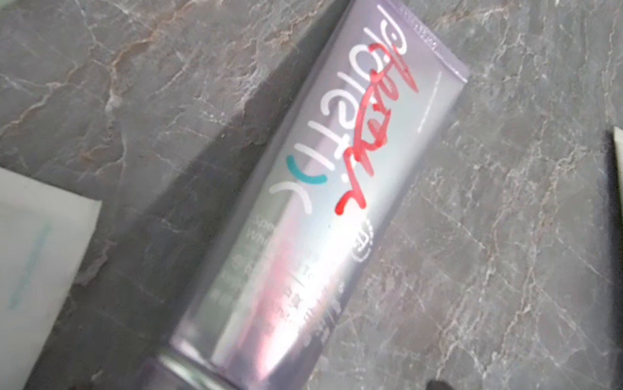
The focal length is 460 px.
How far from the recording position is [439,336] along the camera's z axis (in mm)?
159

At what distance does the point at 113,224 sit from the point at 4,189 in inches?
1.06

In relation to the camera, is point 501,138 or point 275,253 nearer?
point 275,253

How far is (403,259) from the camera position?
6.17 inches

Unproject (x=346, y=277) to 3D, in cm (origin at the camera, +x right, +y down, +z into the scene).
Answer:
(0.8, 1.9, 12.1)

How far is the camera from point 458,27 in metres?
0.186

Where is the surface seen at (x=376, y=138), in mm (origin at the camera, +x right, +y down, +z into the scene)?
(18, -16, 137)

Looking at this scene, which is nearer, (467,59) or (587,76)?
(467,59)

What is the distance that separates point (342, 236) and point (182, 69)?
0.064 m

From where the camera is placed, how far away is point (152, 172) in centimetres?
12.1

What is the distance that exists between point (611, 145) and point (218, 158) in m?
0.179

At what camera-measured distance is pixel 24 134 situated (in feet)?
0.350

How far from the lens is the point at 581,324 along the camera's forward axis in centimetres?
18.9

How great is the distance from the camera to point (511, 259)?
178mm

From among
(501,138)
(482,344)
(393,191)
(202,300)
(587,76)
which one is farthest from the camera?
(587,76)

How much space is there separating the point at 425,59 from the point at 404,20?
0.048 ft

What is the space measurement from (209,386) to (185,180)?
5.2cm

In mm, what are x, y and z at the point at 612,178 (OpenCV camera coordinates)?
(125, -8, 214)

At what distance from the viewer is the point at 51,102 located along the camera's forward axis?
0.111m

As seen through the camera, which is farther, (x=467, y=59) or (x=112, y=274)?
(x=467, y=59)

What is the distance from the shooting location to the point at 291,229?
113mm

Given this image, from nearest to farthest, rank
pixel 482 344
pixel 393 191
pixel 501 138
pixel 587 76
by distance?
1. pixel 393 191
2. pixel 482 344
3. pixel 501 138
4. pixel 587 76

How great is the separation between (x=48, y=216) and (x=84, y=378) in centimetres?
3.8
